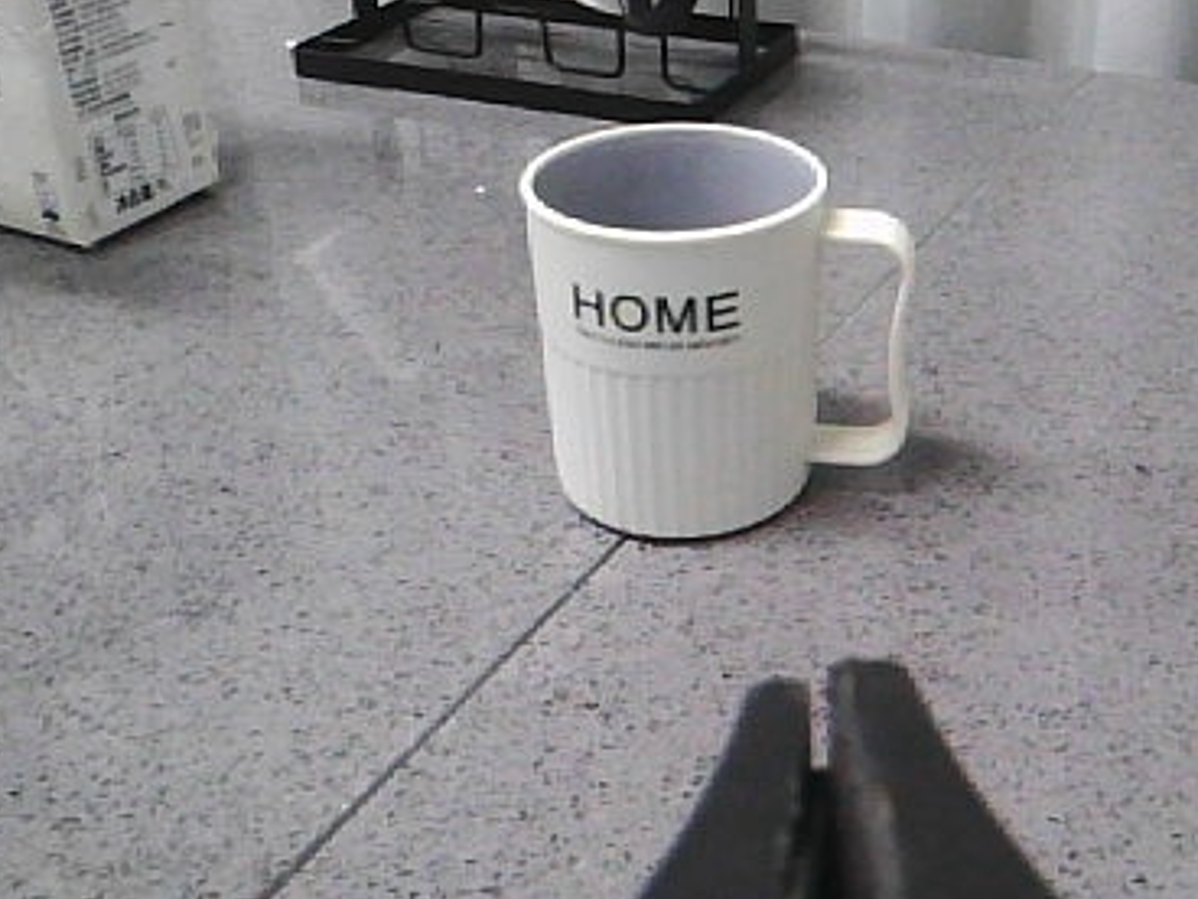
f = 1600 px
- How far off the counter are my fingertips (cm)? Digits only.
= 18.0
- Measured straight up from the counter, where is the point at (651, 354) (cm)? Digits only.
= 6.3
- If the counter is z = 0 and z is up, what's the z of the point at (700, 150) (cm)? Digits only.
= 9.5
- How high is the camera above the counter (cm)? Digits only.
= 26.3
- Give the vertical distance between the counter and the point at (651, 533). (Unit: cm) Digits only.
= 0.0
